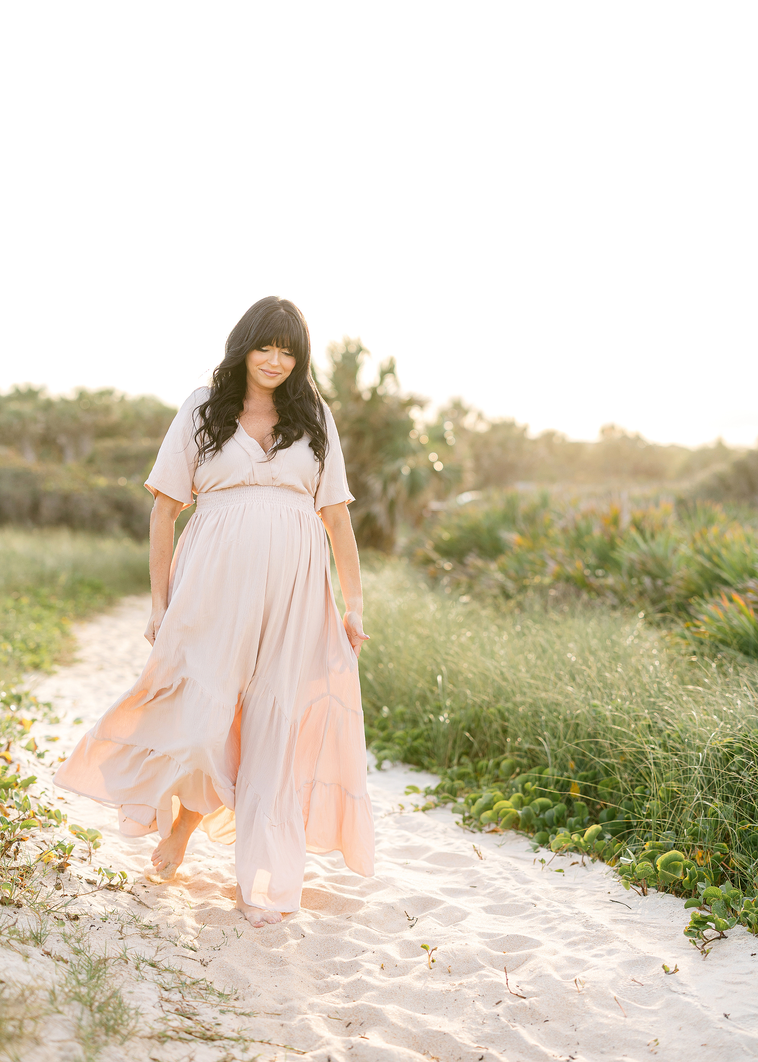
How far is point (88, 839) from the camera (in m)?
3.014
